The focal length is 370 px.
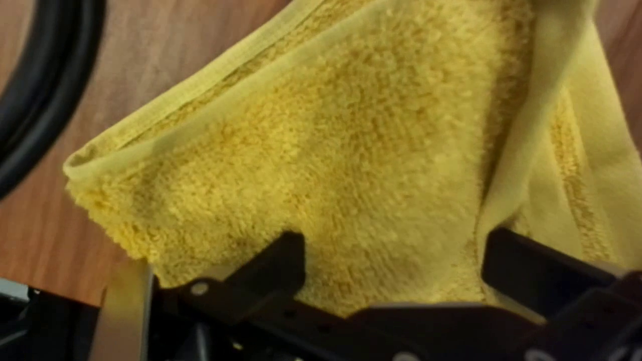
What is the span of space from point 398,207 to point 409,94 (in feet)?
0.136

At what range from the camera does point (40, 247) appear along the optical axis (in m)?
0.136

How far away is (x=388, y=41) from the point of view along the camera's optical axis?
0.126 m

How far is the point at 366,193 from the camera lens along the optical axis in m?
0.137

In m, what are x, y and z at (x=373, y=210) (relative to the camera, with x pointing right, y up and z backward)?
(0.019, -0.011, -0.137)

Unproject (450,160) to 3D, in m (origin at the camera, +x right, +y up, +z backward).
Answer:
(0.048, 0.008, -0.137)

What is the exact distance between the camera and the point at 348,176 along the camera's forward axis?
0.136 metres

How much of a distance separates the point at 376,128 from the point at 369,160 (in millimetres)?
12

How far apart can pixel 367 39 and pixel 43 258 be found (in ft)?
0.468

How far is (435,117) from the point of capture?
0.133 metres

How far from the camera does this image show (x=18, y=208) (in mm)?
132

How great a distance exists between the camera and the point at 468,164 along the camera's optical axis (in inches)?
5.51

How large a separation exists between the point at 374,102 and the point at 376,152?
0.018m

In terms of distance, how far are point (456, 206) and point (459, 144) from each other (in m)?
0.024

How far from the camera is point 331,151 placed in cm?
13.5

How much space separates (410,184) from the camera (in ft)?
0.445

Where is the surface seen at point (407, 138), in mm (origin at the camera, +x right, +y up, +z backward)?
(30, 16, -133)

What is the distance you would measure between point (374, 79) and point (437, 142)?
0.107 ft
